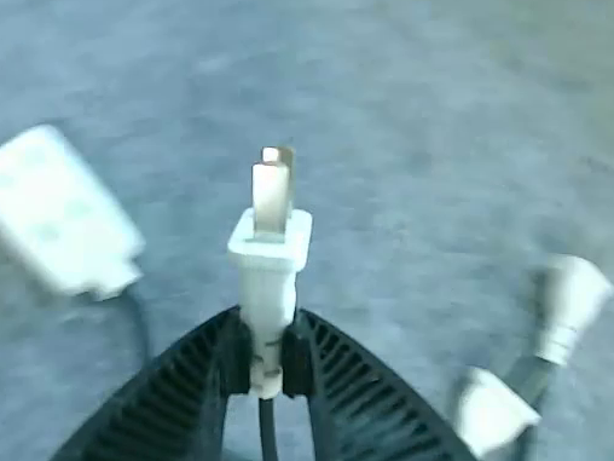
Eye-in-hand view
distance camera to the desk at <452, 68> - 23.3 cm
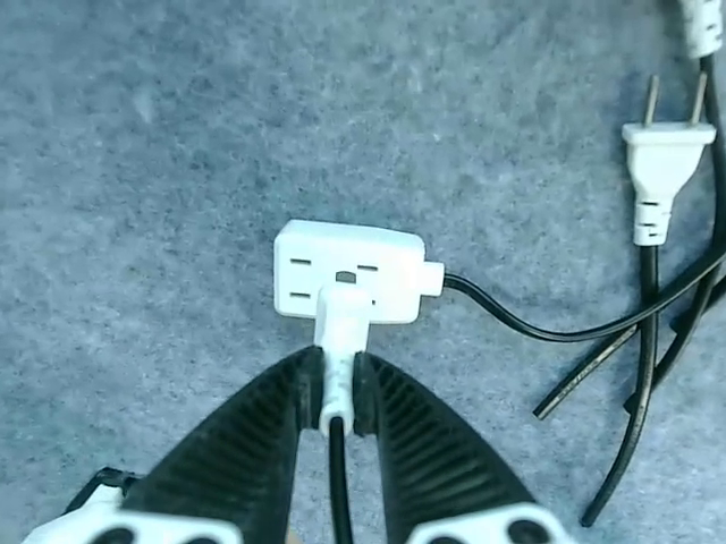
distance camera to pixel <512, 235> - 17.5 cm
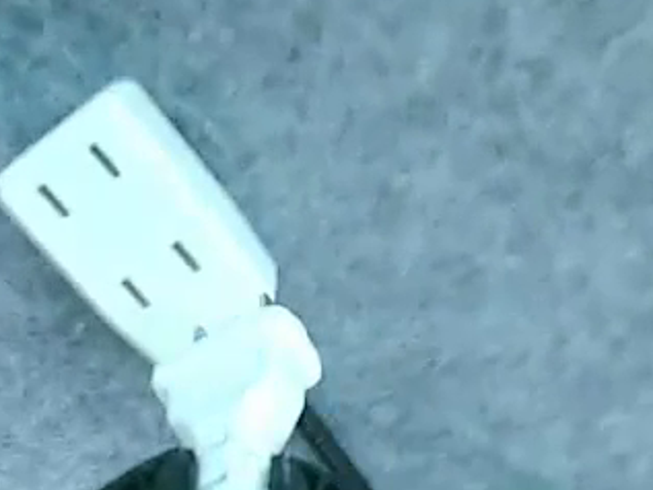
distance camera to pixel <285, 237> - 18.0 cm
